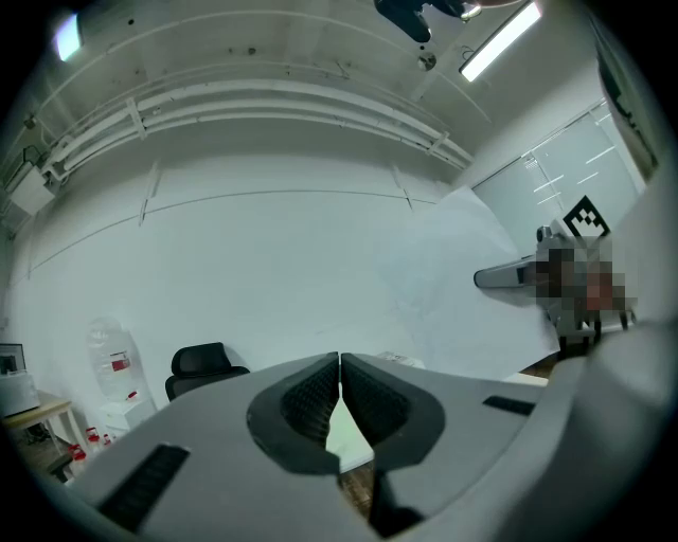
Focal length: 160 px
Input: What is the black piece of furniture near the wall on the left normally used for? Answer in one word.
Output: Sitting
Input: Could you estimate how far the spot at (456, 285) is from the camera (feet)? Use a full sentence.
Output: In this image, the depth of the spot at (456, 285) is roughly 0.7 feet.
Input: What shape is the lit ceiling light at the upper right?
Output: A long, straight bar
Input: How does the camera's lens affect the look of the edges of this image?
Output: The wide-angle lens bends straight lines into curves and leaves the corners dark.
